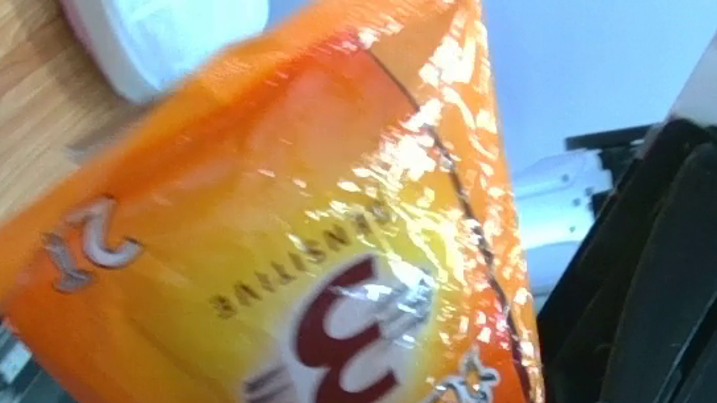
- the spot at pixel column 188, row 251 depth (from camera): 98 mm.
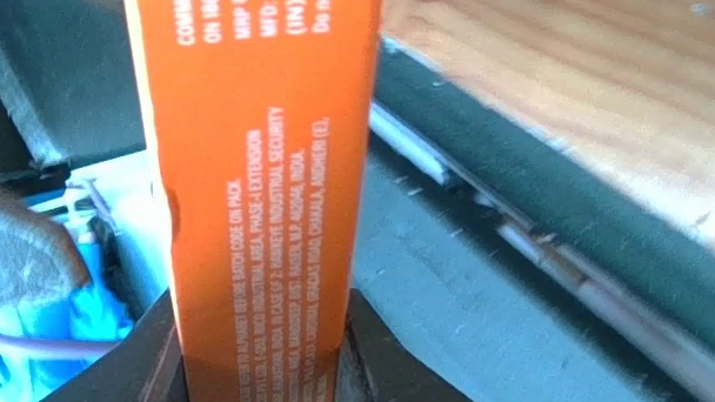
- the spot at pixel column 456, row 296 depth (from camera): 217 mm.
